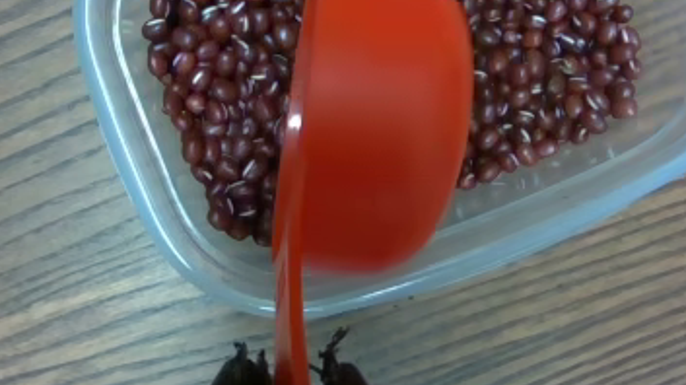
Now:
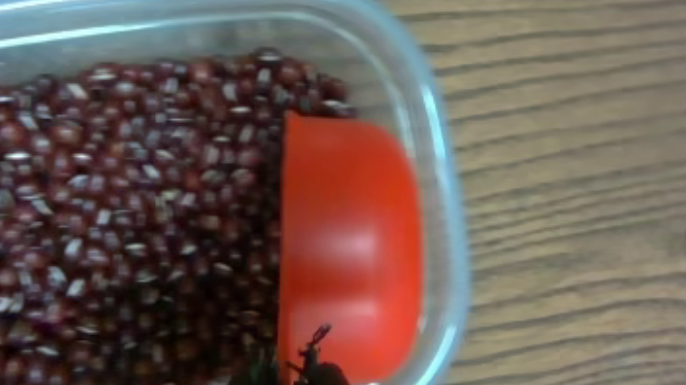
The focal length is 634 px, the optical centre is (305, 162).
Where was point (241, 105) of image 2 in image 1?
out of view
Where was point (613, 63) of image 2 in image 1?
out of view
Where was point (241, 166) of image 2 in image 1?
out of view
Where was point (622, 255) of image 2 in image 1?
out of view
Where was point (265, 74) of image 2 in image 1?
out of view
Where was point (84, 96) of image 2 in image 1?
out of view
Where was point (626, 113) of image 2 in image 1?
out of view
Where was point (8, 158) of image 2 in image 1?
out of view
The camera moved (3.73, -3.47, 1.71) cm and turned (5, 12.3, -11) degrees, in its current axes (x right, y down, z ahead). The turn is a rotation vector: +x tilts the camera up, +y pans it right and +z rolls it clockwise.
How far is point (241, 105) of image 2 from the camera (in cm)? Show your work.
Match in image 1: out of view, so can't triangulate
Estimated depth ≈ 18.1 cm
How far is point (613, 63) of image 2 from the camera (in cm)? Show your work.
Match in image 1: out of view, so can't triangulate
Estimated depth ≈ 25.5 cm
